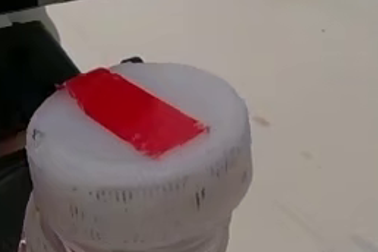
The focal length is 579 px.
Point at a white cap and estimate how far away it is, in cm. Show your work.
Location: (140, 150)
Endpoints: (29, 160), (251, 160)
Size in the image = 251 - 29 = 222 px
True size ~ 3.9 cm
Depth = focal length * true size / size in the image = 579 * 3.9 / 222 = 10.2 cm
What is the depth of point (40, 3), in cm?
15.0
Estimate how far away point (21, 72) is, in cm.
15.1
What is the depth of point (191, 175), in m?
0.093
